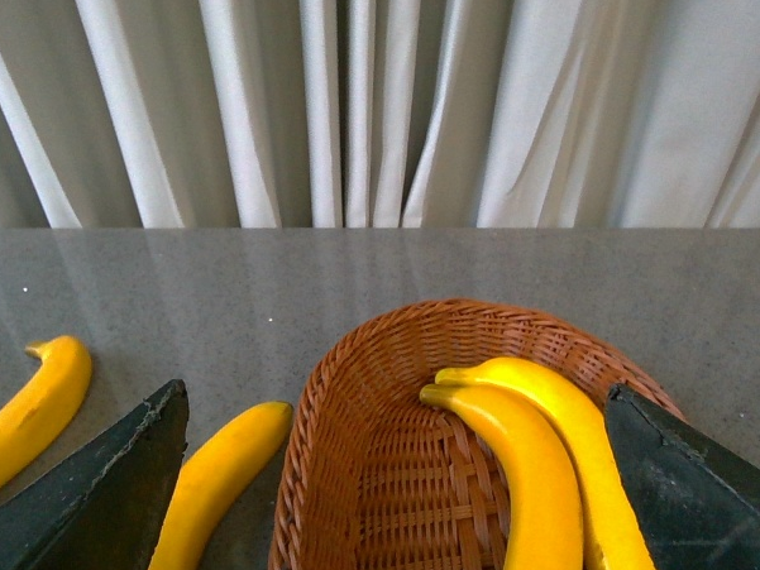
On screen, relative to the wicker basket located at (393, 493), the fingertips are higher.
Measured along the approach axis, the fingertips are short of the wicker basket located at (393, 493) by 14 cm.
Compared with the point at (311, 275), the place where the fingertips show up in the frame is lower.
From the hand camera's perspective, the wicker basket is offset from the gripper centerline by 21 cm down.
